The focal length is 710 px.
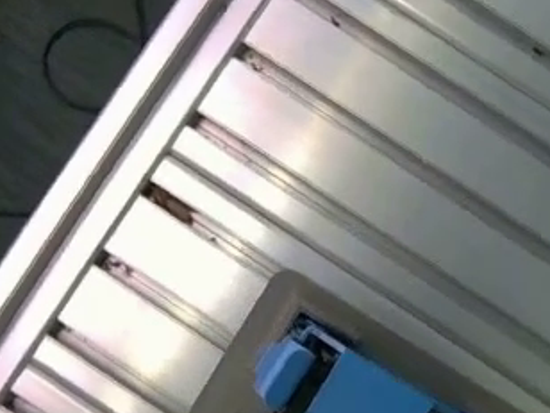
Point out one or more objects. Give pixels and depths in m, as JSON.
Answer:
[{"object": "blue bracket", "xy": [349, 408], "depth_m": 0.173}]

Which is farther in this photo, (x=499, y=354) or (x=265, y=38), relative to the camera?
(x=265, y=38)

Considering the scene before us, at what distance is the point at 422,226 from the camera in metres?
0.34

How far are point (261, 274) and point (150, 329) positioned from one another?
2.32 inches

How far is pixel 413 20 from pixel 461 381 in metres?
0.18

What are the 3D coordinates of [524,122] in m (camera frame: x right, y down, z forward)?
(0.121, -0.041, 0.344)

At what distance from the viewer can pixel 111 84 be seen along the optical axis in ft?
4.03

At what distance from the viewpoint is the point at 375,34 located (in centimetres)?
35.4

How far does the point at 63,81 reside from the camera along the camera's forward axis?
123.1 cm

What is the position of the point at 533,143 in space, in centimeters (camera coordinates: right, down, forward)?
(12.6, -3.0, 34.3)

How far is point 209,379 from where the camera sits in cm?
32.5

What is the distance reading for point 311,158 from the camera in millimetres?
345

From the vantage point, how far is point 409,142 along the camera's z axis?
0.34 m

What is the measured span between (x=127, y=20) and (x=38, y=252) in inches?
38.14

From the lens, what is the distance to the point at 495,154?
342 mm

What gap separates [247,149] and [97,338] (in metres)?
0.12
